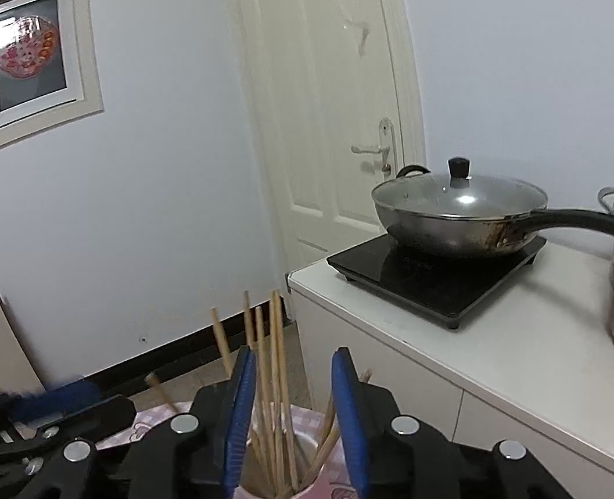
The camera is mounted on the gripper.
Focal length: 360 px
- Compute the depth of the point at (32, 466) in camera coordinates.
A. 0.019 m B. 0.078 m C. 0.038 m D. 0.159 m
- B
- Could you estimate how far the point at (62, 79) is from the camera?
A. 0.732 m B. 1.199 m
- B
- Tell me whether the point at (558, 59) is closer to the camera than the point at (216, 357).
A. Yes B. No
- A
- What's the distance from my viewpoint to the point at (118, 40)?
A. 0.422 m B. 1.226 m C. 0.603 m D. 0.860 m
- B
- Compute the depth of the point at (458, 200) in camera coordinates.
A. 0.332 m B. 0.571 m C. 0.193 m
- B
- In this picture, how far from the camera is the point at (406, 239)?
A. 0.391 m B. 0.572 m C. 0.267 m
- B
